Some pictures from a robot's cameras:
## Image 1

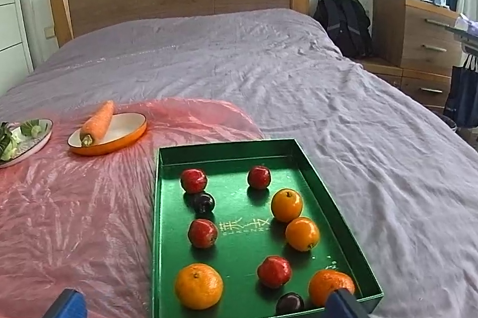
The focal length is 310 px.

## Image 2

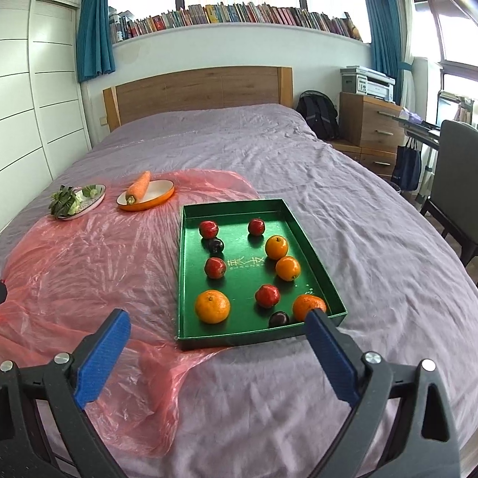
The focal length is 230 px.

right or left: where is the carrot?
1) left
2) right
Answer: 1) left
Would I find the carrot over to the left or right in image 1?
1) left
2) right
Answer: 1) left
